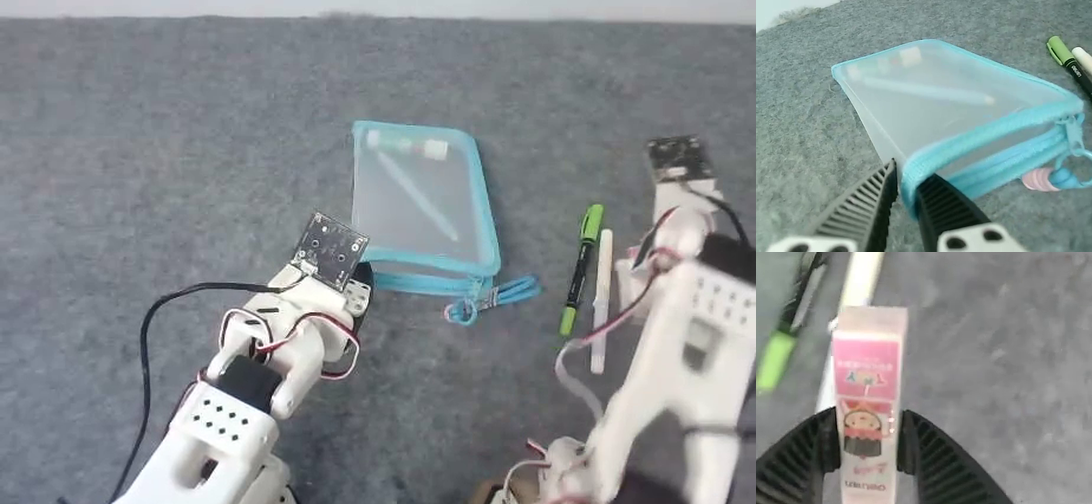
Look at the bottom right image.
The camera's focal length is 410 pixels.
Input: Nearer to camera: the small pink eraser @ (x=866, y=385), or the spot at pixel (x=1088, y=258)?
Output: The small pink eraser @ (x=866, y=385)
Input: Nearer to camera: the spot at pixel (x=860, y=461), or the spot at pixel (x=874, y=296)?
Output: The spot at pixel (x=860, y=461)
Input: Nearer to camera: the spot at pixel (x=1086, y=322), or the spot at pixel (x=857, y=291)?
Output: The spot at pixel (x=857, y=291)
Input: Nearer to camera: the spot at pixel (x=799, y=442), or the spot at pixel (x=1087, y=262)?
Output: The spot at pixel (x=799, y=442)
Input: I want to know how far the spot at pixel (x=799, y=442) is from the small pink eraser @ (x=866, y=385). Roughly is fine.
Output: 24 millimeters
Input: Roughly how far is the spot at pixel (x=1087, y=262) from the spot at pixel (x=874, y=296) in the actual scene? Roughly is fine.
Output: 109 millimeters
